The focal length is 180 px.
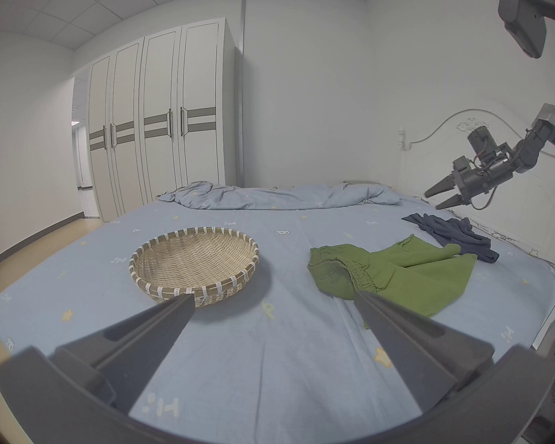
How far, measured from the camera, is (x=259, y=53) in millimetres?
1359

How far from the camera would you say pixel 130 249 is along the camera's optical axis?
18.78 inches

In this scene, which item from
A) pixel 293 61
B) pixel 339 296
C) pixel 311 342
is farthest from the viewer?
pixel 293 61

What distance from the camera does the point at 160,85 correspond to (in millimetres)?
1036

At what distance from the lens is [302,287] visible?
0.37m

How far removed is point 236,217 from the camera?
77.0 centimetres

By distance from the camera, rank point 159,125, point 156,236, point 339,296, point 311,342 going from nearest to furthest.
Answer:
1. point 311,342
2. point 339,296
3. point 156,236
4. point 159,125

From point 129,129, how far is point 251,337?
1864mm

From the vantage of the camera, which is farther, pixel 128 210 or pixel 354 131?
pixel 354 131

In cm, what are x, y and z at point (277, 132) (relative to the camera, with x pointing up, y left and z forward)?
(93.7, -0.3, 170.0)

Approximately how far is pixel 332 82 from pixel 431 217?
1680 mm

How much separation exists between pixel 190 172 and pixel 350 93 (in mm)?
1824

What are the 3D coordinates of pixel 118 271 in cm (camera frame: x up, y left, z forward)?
(-14.3, 43.3, 36.6)

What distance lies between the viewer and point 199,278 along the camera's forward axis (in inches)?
15.03

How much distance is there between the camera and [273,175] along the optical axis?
1865 millimetres

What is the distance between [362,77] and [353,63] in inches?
7.20

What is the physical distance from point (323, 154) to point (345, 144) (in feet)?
0.92

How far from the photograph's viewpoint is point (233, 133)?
1575mm

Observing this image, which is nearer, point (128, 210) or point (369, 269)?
point (369, 269)

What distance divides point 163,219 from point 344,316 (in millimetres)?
821

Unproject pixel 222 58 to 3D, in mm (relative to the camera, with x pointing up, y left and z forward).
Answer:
(1281, 430, 1002)

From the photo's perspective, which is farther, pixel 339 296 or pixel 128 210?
pixel 128 210

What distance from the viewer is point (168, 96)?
1082 millimetres
